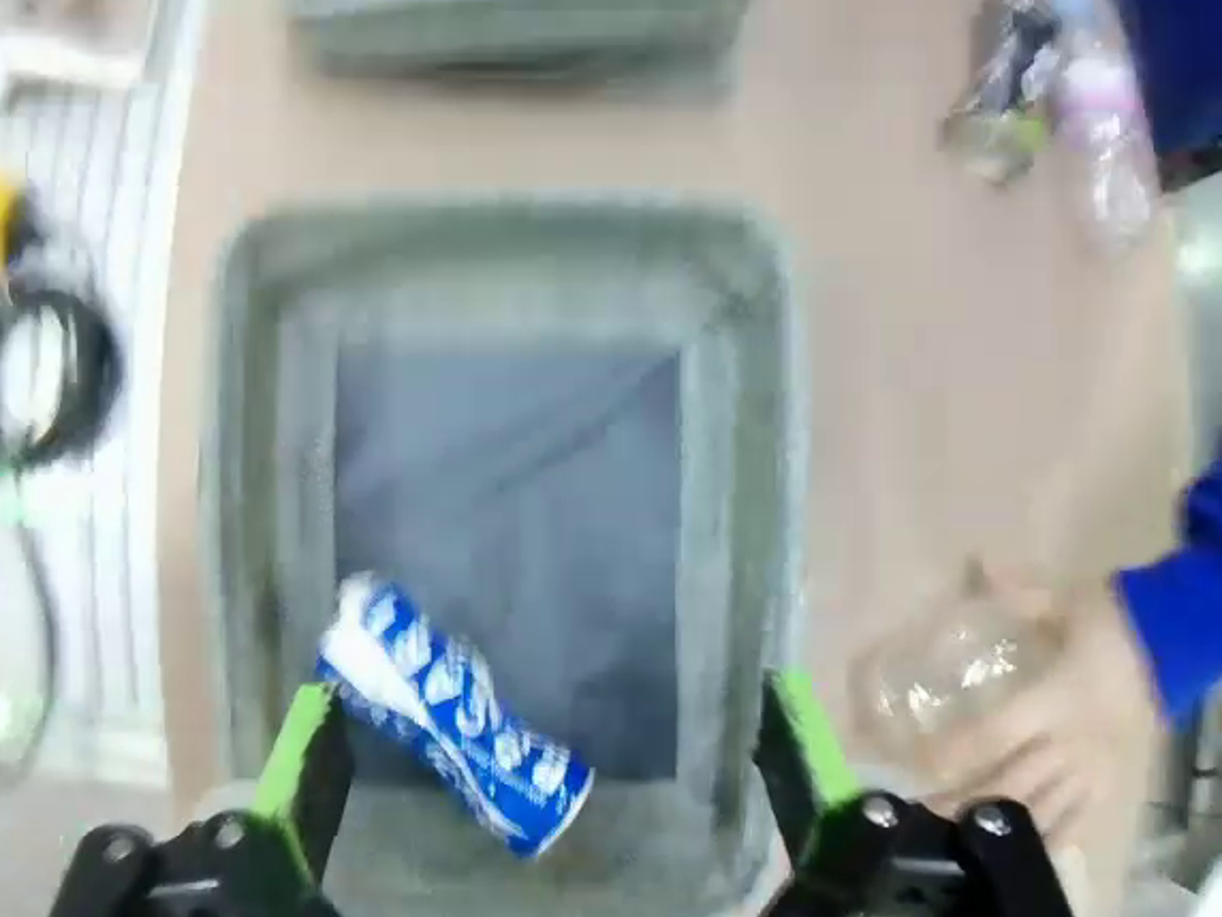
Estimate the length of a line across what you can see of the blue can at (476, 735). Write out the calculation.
True size ≈ 13.0 cm
Edges: (337, 616), (574, 819)
Size in the image = sqrt((574 - 337)^2 + (819 - 616)^2) = 312 px
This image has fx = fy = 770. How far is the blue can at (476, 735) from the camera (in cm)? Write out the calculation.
Depth = focal length * true size / size in the image = 770 * 13.0 / 312 = 32.1 cm
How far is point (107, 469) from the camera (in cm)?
48.2
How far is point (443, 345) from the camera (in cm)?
34.9
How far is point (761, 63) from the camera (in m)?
0.36
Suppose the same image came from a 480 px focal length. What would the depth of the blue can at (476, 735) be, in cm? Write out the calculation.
Depth = focal length * true size / size in the image = 480 * 13.0 / 312 = 20.0 cm
